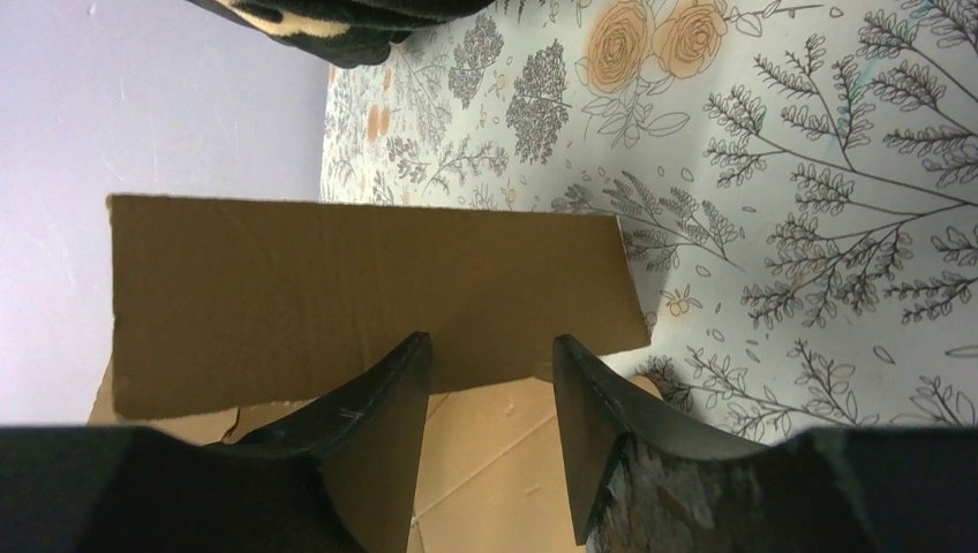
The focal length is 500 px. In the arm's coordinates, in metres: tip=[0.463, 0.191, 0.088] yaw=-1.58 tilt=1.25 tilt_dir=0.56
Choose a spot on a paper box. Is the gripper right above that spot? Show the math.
Paper box: at (273, 290)
Spot straight below the gripper: (676, 334)
Error right in the image ~ -0.016 m
Error up in the image ~ 0.015 m
Image right, in the arm's axes = (cos(yaw), sin(yaw)) = (cos(-1.58), sin(-1.58)) = (-0.009, -1.000)
Image up, in the arm's axes = (-sin(yaw), cos(yaw)) = (1.000, -0.009)
Move = error right * image right + error up * image up = -0.016 * (-0.009, -1.000) + 0.015 * (1.000, -0.009) = (0.015, 0.016) m
Goal = tip + move = (0.463, 0.191) + (0.015, 0.016) = (0.478, 0.207) m
Distance to move = sqrt(0.015**2 + 0.016**2) = 0.022 m
Lined up (within 0.02 m)? 0.022 >= 0.02, so no
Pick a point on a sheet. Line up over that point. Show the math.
Sheet: at (759, 126)
Spot straight below the gripper: (676, 334)
Error right in the image ~ 0.036 m
Error up in the image ~ 0.069 m
Image right, in the arm's axes = (cos(yaw), sin(yaw)) = (cos(-1.58), sin(-1.58)) = (-0.009, -1.000)
Image up, in the arm's axes = (-sin(yaw), cos(yaw)) = (1.000, -0.009)
Move = error right * image right + error up * image up = 0.036 * (-0.009, -1.000) + 0.069 * (1.000, -0.009) = (0.069, -0.037) m
Goal = tip + move = (0.463, 0.191) + (0.069, -0.037) = (0.532, 0.154) m
Distance to move = sqrt(0.069**2 + (-0.037)**2) = 0.078 m
Lined up before moving (within 0.02 m)? 0.078 >= 0.02, so no
